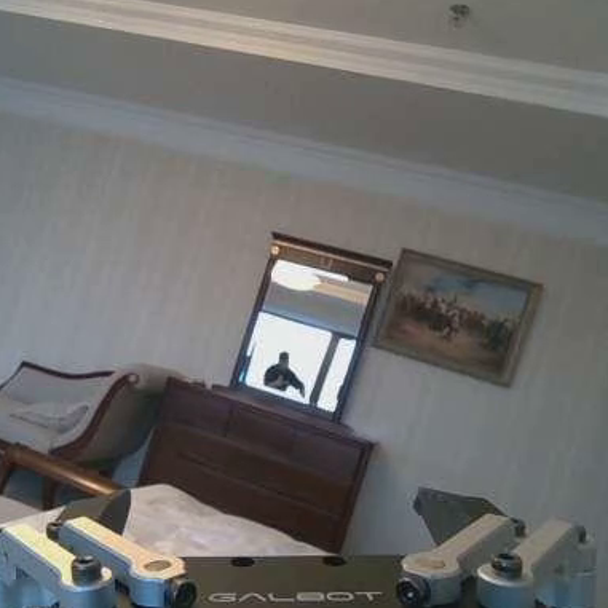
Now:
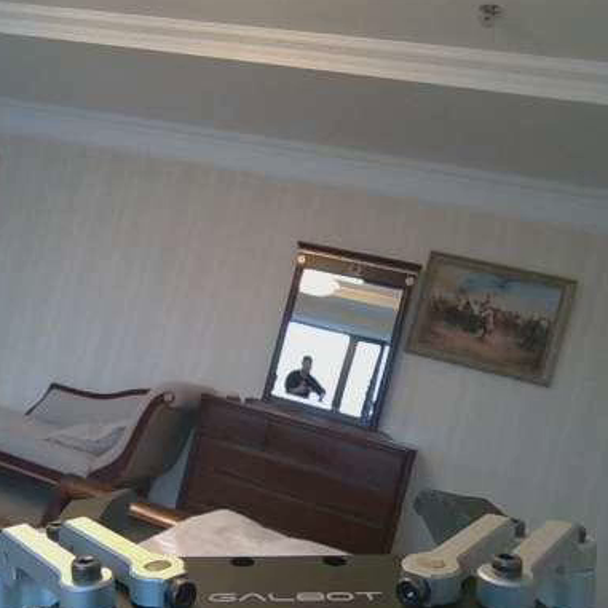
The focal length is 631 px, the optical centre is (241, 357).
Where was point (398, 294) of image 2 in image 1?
[367, 289]
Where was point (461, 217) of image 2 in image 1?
[434, 217]
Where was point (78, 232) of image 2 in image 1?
[57, 212]
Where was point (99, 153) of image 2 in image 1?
[82, 135]
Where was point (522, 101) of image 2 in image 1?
[491, 103]
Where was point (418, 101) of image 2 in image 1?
[392, 98]
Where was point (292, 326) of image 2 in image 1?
[262, 316]
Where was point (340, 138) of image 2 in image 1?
[318, 131]
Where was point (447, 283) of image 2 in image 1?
[416, 281]
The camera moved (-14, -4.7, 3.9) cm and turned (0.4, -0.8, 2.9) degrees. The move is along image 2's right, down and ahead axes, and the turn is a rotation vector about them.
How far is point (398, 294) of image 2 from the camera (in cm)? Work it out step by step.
Same point in image 1: (367, 289)
Lens distortion: small
With the camera's turn undone = (367, 289) rotated by (-0.4, 0.8, -2.9) degrees = (373, 287)
Disparity in x = 373 − 398 = -25 px
Pixels from centre = 373 − 241 = 132 px
Depth = (focal length × move right − pixels from centre × move ahead) / disparity = (631 × (-14) − 132 × 3.9) / (-25) = (-8834 − 514.8) / (-25) = -9348.8 / (-25) = 374.0 cm
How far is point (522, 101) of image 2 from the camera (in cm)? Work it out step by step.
Same point in image 1: (491, 103)
Lens distortion: small
With the camera's turn undone = (491, 103) rotated by (-0.4, 0.8, -2.9) degrees = (487, 94)
Disparity in x = 487 − 522 = -35 px
Pixels from centre = 487 − 241 = 246 px
Depth = (focal length × move right − pixels from centre × move ahead) / disparity = (631 × (-14) − 246 × 3.9) / (-35) = (-8834 − 959.4) / (-35) = -9793.4 / (-35) = 279.8 cm
